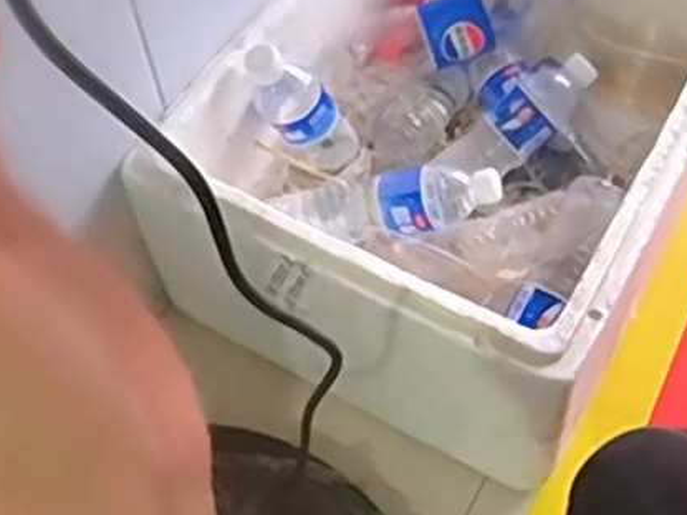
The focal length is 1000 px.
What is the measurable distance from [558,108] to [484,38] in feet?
0.364

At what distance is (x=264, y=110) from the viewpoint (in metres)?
0.940

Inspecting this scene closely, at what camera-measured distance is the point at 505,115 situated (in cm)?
97.8

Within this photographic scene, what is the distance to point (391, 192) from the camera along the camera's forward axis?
956mm

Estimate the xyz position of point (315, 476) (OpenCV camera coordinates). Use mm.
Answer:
(-24, 189, 889)

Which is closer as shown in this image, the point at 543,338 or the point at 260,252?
the point at 543,338

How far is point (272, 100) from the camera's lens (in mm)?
939

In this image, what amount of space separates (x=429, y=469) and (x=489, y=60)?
440 mm

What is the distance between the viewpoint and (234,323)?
0.956 meters

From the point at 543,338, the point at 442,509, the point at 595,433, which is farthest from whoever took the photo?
the point at 595,433

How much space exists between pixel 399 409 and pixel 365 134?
0.340 m

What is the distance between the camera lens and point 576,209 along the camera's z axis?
0.948 metres

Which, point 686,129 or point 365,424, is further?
point 365,424

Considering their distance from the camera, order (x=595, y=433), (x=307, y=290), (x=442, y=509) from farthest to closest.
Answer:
(x=595, y=433), (x=442, y=509), (x=307, y=290)

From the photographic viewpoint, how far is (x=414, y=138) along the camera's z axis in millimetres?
1037

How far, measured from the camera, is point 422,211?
0.951 meters

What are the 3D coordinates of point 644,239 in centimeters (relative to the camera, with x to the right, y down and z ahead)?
(23.6, -1.5, 77.2)

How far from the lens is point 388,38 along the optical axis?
1.074 meters

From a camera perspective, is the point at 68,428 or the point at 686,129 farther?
the point at 686,129

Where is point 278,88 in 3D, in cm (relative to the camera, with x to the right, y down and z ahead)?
(-6.0, -16.0, 93.2)

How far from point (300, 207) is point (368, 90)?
0.159m

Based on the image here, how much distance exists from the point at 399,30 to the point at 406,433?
430 millimetres

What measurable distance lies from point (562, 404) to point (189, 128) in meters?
0.384
